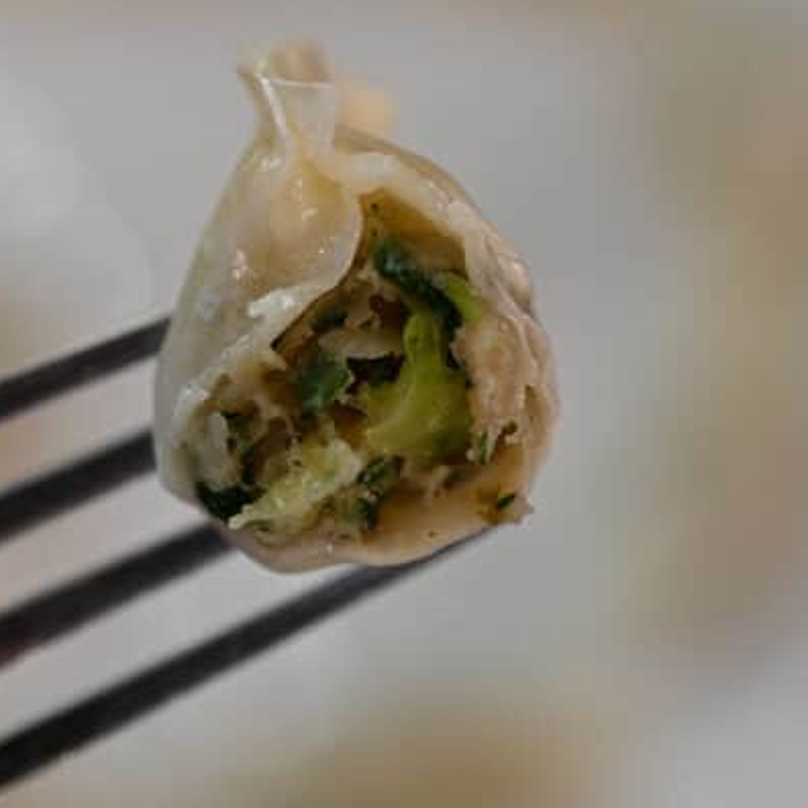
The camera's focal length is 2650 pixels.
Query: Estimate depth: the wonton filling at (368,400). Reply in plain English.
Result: It's roughly 17.0 centimeters from the lens.
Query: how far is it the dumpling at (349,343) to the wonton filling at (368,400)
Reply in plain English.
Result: Around 0.4 centimeters, point to point.
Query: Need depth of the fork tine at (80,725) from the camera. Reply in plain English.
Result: The camera is 18.5 centimeters from the fork tine at (80,725).
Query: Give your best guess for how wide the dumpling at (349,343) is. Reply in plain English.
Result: My estimate is 2.5 centimeters.
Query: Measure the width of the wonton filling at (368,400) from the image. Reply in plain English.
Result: Something like 1.8 centimeters.
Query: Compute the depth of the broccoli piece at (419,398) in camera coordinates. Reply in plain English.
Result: The depth is 16.8 centimeters.
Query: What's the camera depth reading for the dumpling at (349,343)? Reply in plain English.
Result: About 17.1 centimeters.
